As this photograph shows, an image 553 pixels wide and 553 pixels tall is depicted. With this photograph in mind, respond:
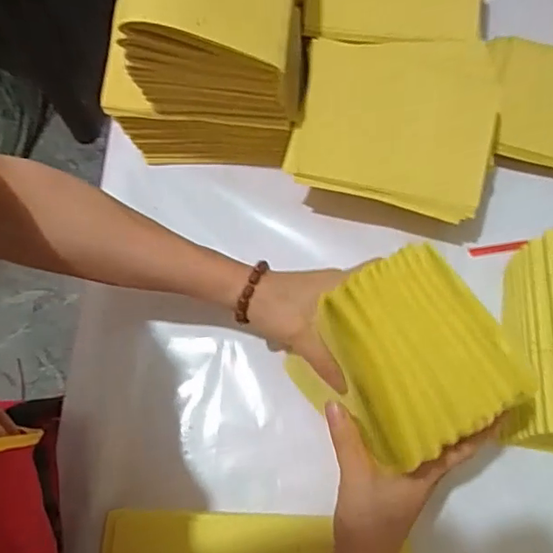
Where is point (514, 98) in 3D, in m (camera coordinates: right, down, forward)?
(0.234, -0.172, 0.509)

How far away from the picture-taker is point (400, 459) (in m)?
0.28

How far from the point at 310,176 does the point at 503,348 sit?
9.23 inches

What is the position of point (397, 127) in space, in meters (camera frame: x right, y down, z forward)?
(0.109, -0.130, 0.470)

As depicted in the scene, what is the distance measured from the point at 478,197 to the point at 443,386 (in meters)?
0.22

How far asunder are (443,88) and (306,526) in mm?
394

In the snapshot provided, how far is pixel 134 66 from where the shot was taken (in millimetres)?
434

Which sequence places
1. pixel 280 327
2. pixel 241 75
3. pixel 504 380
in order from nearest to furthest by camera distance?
pixel 504 380
pixel 280 327
pixel 241 75

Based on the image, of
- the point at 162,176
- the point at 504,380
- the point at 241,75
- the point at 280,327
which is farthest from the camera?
the point at 162,176

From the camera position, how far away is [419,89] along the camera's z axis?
18.78 inches

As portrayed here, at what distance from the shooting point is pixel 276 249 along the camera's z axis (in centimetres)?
54.3

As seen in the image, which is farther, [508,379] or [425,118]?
[425,118]

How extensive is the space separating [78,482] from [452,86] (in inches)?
18.64

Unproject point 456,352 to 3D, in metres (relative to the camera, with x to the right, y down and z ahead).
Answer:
(0.109, 0.046, 0.303)

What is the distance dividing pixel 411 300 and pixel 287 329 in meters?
0.10

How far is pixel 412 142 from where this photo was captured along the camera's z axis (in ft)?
1.53

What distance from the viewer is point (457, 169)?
0.46 m

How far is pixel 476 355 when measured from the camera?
302 mm

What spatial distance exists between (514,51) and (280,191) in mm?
271

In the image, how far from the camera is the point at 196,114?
48.1 cm

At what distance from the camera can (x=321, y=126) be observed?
472 mm

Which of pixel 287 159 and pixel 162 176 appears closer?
pixel 287 159

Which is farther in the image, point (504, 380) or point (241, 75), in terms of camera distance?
point (241, 75)
